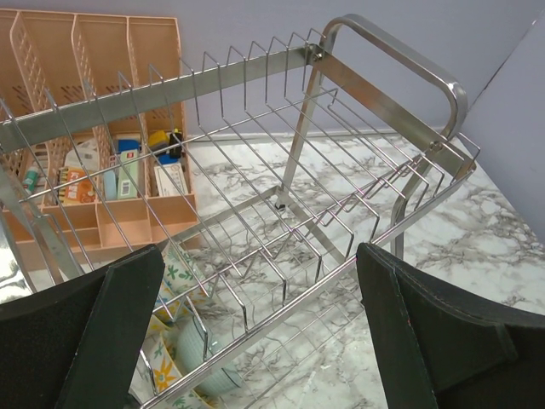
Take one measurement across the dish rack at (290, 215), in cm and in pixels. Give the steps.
Physical size ≈ 55.8 cm
Opposite edges: (203, 61), (328, 313)
Size in the image = √((328 - 203)² + (313 - 61)²) = 281 px
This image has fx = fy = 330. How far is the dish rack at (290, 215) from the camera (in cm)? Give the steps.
Depth = focal length · physical size / size in the image = 330 · 55.8 / 281 = 65.5 cm
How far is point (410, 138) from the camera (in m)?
0.377
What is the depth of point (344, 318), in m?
0.597
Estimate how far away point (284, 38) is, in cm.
68.4
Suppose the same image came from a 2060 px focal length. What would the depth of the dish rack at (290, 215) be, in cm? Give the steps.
Depth = focal length · physical size / size in the image = 2060 · 55.8 / 281 = 409.1 cm
